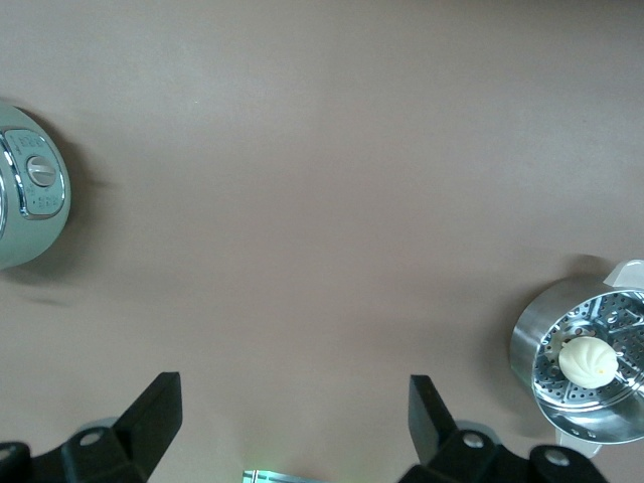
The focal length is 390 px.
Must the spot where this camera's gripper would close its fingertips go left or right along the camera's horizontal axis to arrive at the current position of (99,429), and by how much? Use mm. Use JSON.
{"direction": "left", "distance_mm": 56}

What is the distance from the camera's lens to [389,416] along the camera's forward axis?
0.660 metres

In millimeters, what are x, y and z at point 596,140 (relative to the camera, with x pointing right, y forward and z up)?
(392, 556, 148)

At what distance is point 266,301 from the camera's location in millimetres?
623

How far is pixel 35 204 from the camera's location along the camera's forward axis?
0.507 meters

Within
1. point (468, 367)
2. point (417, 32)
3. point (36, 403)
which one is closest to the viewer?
point (417, 32)

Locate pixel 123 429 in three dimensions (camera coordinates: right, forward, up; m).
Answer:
(-0.059, 0.114, -0.055)

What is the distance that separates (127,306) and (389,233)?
0.440 meters

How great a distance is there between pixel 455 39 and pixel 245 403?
65.2 cm

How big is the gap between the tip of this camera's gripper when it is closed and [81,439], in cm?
8.1

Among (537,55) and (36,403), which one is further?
(36,403)

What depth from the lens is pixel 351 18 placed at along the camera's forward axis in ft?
1.752

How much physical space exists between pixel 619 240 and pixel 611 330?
14.0 cm

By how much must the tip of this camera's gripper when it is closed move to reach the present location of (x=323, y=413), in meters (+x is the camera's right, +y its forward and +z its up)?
(0.009, 0.499, -0.231)

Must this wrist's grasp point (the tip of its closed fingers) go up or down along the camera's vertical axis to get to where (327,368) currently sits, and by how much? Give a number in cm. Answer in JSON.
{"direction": "down", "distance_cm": 14.9}

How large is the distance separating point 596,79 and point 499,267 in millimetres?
293

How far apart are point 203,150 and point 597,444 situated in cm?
73.0

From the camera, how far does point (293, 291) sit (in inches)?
24.33

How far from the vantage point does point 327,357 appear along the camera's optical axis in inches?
25.22

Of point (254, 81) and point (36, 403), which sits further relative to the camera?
point (36, 403)

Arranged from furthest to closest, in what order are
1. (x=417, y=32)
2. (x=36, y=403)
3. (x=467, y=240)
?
(x=36, y=403)
(x=467, y=240)
(x=417, y=32)

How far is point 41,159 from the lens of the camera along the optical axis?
20.09 inches

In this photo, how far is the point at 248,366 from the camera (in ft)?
2.130

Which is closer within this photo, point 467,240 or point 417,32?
point 417,32

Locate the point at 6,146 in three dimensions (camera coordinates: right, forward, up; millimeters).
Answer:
(-392, 476, 119)

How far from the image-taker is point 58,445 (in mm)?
693

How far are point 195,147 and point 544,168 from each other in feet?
1.691
